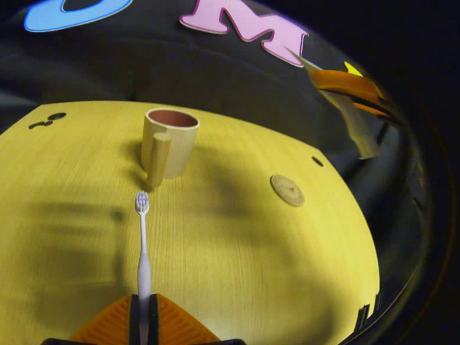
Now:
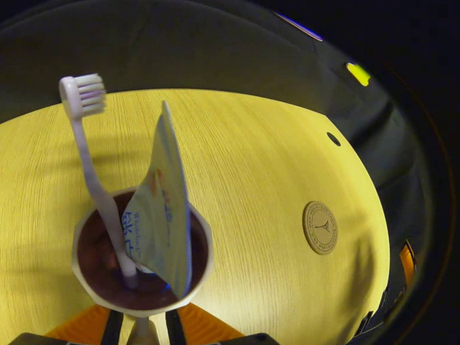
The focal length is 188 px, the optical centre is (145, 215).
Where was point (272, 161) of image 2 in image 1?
[253, 154]
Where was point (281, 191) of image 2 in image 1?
[256, 166]
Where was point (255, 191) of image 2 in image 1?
[236, 160]
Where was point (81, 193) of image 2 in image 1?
[133, 137]
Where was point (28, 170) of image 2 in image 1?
[102, 123]
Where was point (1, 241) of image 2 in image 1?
[68, 145]
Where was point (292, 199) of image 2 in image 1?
[264, 172]
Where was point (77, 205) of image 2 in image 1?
[129, 140]
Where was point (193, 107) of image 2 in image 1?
[209, 122]
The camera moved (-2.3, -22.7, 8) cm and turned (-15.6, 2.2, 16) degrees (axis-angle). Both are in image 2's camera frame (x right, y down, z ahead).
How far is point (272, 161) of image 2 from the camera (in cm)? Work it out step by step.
Same point in image 1: (253, 154)
Lens distortion: too large to triangulate
Depth ≈ 23.5 cm
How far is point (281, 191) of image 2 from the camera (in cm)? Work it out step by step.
Same point in image 1: (256, 166)
Lens distortion: too large to triangulate
Depth ≈ 21.8 cm
